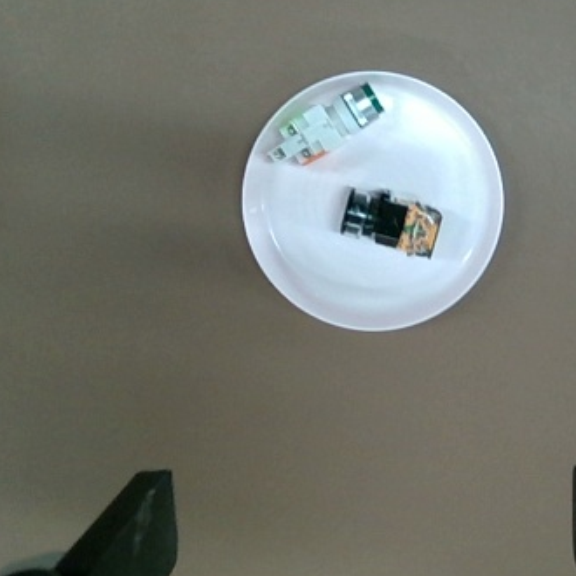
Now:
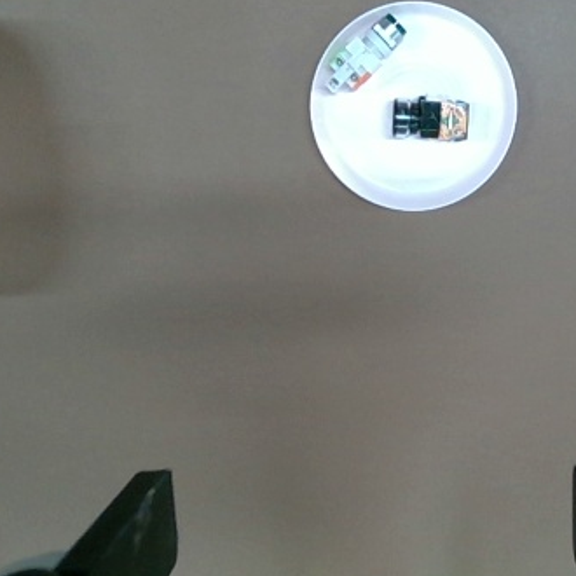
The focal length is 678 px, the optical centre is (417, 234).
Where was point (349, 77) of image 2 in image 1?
[300, 152]
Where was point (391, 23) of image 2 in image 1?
[367, 96]
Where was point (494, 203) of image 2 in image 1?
[449, 336]
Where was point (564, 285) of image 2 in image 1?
[512, 449]
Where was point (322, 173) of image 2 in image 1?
[244, 257]
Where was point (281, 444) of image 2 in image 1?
hidden
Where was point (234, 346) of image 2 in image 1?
[92, 441]
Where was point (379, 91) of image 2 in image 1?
[335, 174]
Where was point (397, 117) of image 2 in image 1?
[349, 212]
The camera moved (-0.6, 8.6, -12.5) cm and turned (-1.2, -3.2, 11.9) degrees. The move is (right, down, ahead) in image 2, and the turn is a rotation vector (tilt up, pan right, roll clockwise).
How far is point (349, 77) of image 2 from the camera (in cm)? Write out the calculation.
Match in image 1: (300, 152)
Lens distortion: small
With the camera's turn undone = (300, 152) rotated by (1.2, 3.2, -11.9) degrees = (322, 160)
Parallax in y = 160 - 77 = 83 px
Pixels from centre = 160 - 234 = -74 px
Depth = (focal length · move down - pixels from centre · move ahead) / parallax = (678 · 8.6 - (-74) · (-12.5)) / 83 = (5830.8 - 925) / 83 = 4905.8 / 83 = 59.1 cm
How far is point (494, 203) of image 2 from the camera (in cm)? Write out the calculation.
Match in image 1: (449, 336)
Lens distortion: small
With the camera's turn undone = (449, 336) rotated by (1.2, 3.2, -11.9) degrees = (506, 309)
Parallax in y = 309 - 203 = 106 px
Pixels from centre = 309 - 234 = 75 px
Depth = (focal length · move down - pixels from centre · move ahead) / parallax = (678 · 8.6 - 75 · (-12.5)) / 106 = (5830.8 - (-937.5)) / 106 = 6768.3 / 106 = 63.9 cm
